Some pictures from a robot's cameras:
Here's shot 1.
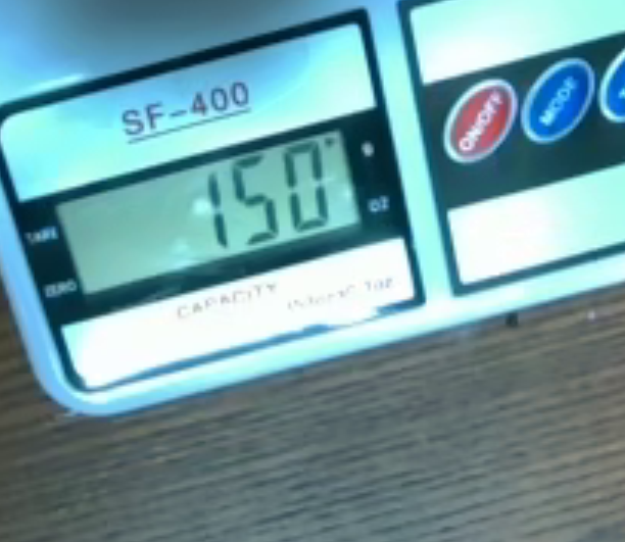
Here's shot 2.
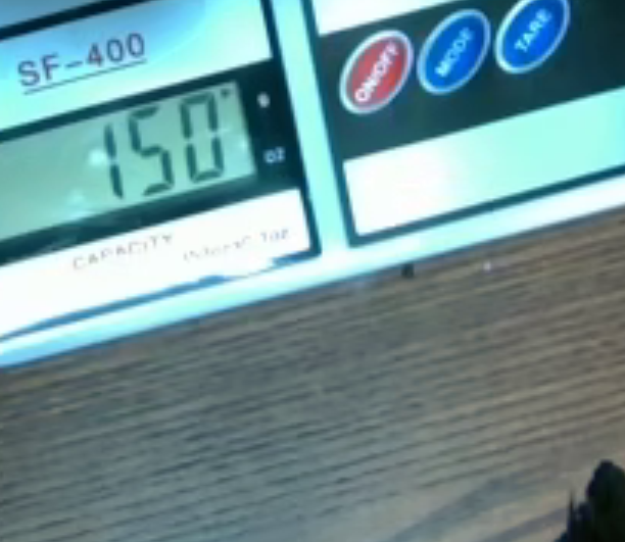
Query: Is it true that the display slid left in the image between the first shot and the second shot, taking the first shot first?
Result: yes
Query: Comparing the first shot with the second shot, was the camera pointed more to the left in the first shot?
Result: yes
